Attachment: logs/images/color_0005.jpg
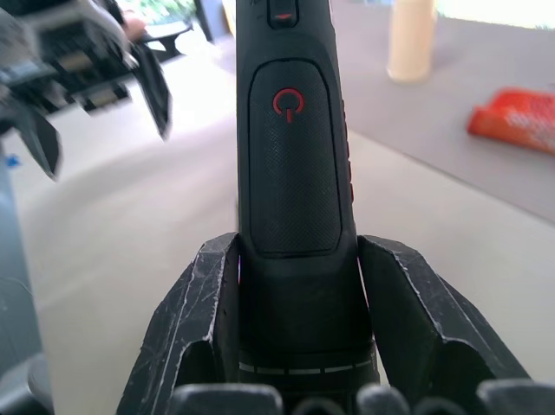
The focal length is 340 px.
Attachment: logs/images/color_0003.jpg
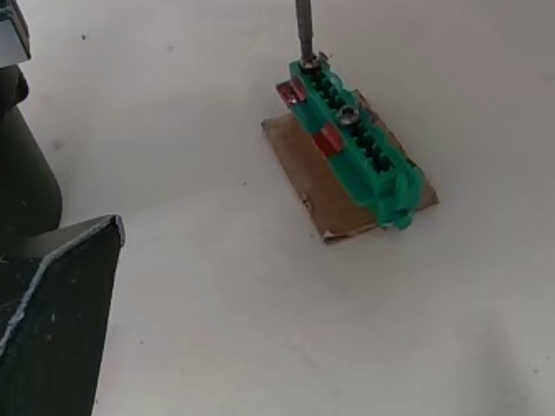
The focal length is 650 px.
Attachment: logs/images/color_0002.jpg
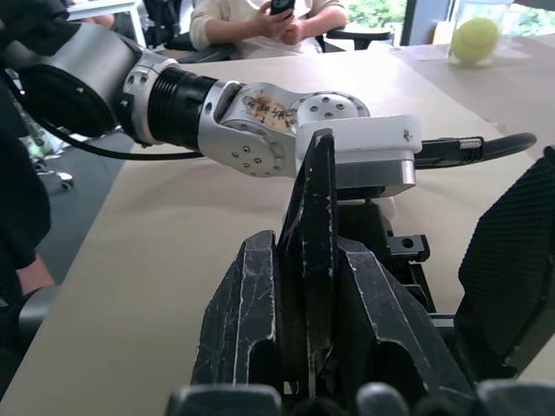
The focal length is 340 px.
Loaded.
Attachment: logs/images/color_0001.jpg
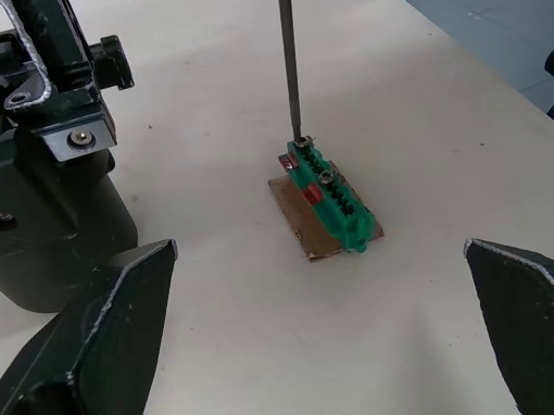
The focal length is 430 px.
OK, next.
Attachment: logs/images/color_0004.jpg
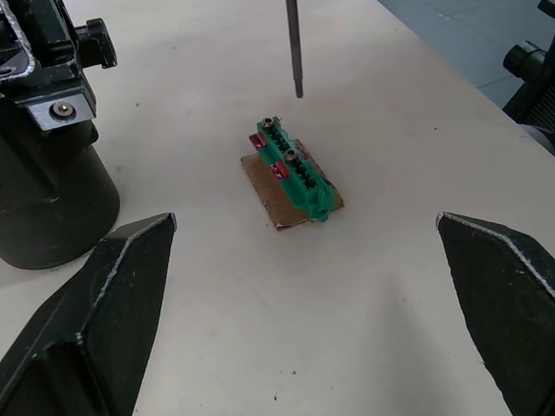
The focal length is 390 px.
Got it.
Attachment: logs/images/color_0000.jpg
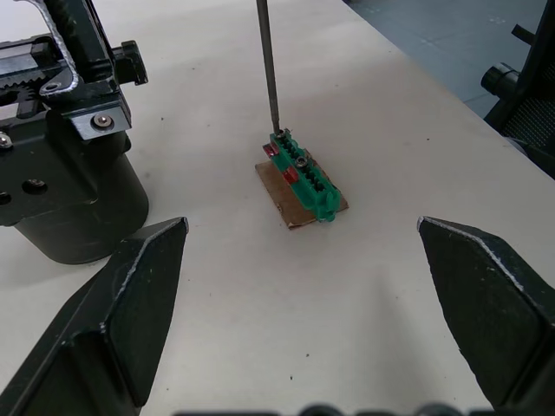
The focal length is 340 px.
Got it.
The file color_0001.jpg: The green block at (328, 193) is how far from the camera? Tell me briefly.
I'd estimate 5.6 inches.

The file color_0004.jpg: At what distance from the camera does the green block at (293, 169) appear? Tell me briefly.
About 5.6 inches.

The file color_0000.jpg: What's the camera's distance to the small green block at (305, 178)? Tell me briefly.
5.5 inches, roughly.

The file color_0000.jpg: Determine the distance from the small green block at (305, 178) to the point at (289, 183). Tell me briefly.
~0.3 inches

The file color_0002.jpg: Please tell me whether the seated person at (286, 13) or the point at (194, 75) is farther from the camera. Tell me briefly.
The seated person at (286, 13), by depth.

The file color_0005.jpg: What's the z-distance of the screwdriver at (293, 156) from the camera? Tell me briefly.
I'd say 3.6 inches.

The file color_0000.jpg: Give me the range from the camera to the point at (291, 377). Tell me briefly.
4.2 inches, roughly.

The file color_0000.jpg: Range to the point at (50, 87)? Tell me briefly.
3.8 inches, roughly.

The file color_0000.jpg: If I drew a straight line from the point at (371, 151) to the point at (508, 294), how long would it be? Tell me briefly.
roughly 4.3 inches

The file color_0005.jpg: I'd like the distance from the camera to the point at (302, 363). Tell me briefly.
Its depth is about 3.2 inches.

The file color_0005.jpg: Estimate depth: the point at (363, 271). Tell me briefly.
Depth: 3.5 inches.

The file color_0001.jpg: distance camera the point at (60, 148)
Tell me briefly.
The camera is 4.1 inches from the point at (60, 148).

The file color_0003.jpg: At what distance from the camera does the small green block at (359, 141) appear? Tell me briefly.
5.6 inches.

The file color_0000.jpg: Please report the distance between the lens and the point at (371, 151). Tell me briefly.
I'd say 6.5 inches.

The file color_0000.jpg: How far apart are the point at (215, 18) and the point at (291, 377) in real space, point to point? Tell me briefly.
That's roughly 10.8 inches.

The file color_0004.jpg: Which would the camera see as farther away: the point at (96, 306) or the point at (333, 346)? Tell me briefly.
The point at (333, 346) is farther.

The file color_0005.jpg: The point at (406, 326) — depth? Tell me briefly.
Around 2.6 inches.

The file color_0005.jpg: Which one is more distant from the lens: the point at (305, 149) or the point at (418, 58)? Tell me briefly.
The point at (418, 58) is deeper.

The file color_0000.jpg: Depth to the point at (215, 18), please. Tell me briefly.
10.9 inches, roughly.

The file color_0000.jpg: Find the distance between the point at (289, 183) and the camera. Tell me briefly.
It's roughly 5.7 inches from the lens.

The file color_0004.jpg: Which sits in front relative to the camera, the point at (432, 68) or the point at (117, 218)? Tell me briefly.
The nearer one is the point at (117, 218).

